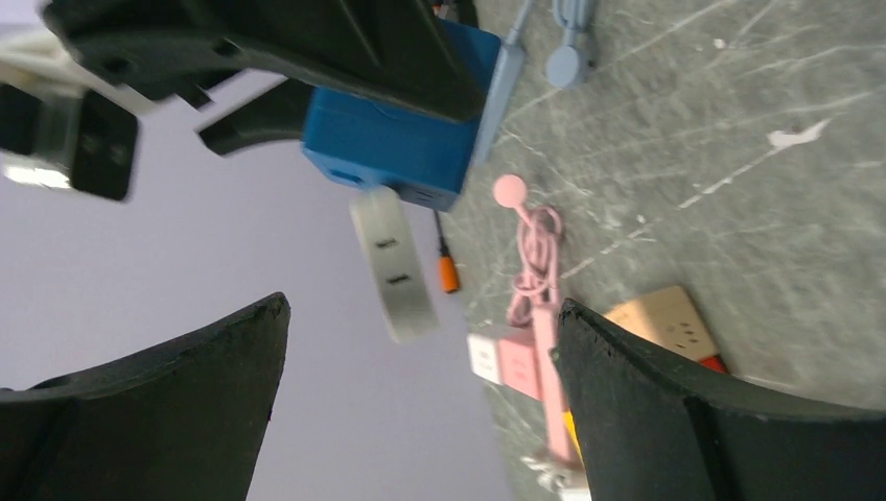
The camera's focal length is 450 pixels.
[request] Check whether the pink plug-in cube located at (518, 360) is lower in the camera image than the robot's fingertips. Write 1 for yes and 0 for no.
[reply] 1
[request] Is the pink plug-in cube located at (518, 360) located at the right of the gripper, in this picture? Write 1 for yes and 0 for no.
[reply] 1
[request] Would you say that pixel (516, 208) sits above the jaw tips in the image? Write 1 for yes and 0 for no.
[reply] 1
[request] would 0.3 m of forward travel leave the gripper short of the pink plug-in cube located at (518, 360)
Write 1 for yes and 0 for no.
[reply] 0
